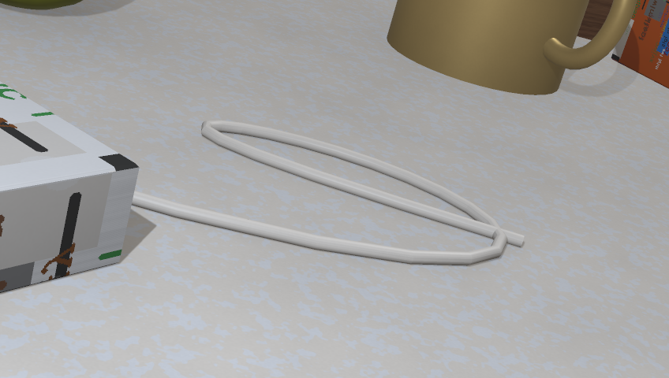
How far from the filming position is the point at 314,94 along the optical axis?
46.6cm

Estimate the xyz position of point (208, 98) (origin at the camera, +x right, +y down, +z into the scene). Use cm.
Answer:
(-4.7, -3.3, 42.7)

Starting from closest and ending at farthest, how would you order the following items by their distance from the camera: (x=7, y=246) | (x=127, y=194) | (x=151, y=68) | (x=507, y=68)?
(x=7, y=246) → (x=127, y=194) → (x=151, y=68) → (x=507, y=68)

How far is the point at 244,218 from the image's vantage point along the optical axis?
1.070ft

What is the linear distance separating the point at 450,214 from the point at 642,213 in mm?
101

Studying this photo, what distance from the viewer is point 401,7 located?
56.7 cm

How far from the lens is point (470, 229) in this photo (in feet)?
1.216

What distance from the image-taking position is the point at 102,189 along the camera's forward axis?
274mm

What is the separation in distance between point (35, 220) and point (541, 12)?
0.333 metres

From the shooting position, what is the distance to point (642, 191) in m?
0.460

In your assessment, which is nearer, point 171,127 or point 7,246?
point 7,246

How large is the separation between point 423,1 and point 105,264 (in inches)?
11.90

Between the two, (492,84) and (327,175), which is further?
(492,84)

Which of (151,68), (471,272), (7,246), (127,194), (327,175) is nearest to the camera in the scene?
(7,246)

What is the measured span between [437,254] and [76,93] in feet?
0.465

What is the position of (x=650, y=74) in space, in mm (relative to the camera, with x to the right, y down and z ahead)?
(180, -66, 660)

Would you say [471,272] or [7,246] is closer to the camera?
[7,246]

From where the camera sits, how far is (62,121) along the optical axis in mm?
293

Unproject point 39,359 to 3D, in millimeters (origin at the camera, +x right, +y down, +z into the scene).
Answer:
(-62, 36, 243)

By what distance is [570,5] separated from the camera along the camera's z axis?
545mm

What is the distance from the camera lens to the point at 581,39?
0.716 metres

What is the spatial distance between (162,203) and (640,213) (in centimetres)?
19.8

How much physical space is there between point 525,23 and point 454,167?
0.136 meters
